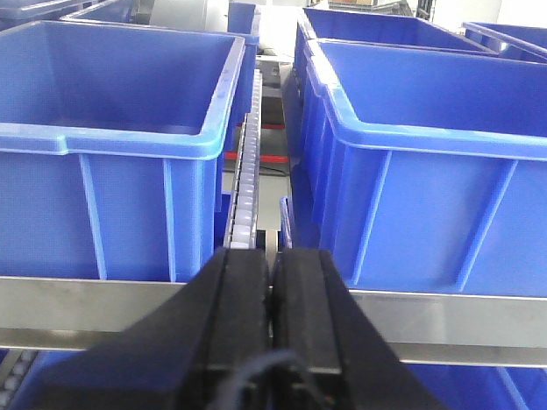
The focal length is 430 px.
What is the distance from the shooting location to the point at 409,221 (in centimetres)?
39.5

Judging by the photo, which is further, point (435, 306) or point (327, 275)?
point (435, 306)

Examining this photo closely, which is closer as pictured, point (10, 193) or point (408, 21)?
point (10, 193)

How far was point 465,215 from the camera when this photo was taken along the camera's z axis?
394 mm

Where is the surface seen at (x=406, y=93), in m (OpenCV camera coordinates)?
(0.200, -0.169, 0.654)

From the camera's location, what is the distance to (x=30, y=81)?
667 millimetres

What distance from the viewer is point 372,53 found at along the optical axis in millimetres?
624

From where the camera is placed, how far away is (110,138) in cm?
31.7

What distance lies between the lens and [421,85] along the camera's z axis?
650mm

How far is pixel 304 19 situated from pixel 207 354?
959 mm

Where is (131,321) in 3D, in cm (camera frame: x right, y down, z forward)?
(-12.9, 10.5, 39.7)

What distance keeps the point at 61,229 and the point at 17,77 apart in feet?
1.288

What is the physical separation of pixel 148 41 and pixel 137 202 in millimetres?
446

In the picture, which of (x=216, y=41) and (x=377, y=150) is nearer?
(x=377, y=150)

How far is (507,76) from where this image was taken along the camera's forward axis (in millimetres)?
649

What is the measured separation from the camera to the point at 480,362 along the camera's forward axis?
0.449 m

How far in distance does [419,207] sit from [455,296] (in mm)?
118
